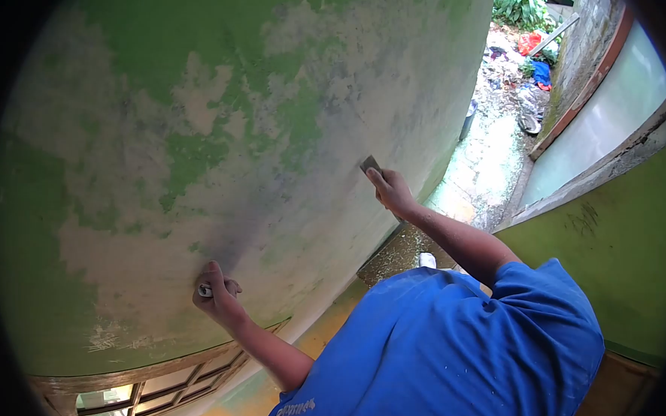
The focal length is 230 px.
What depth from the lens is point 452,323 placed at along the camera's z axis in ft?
0.638

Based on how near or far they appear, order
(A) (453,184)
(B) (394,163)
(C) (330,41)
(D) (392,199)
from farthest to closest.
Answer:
(A) (453,184) → (B) (394,163) → (D) (392,199) → (C) (330,41)

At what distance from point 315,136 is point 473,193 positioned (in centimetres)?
176.7

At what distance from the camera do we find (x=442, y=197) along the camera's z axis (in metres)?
1.707

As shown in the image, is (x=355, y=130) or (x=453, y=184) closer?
(x=355, y=130)

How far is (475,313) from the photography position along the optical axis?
0.632 ft

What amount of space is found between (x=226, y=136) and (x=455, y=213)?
5.859 ft

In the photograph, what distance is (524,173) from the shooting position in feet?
4.862

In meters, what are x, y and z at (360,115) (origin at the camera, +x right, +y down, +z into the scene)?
(0.042, -0.147, 0.343)

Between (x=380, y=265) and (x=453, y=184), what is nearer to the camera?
(x=380, y=265)

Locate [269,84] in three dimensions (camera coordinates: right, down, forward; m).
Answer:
(-0.061, -0.119, 0.193)

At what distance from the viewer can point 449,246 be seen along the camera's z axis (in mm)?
390

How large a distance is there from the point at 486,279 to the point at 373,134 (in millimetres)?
343

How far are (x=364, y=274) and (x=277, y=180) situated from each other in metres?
1.220

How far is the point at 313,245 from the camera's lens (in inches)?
22.30

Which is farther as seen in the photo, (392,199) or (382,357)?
(392,199)

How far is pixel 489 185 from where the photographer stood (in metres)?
1.613

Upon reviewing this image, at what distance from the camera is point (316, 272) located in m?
0.761

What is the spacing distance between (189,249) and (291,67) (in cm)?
24.0

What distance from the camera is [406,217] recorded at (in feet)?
1.463

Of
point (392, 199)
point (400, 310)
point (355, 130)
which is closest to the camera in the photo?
point (400, 310)

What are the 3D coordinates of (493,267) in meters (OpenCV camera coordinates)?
(0.278, 0.101, 0.321)

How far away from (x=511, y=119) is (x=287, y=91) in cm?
236.7
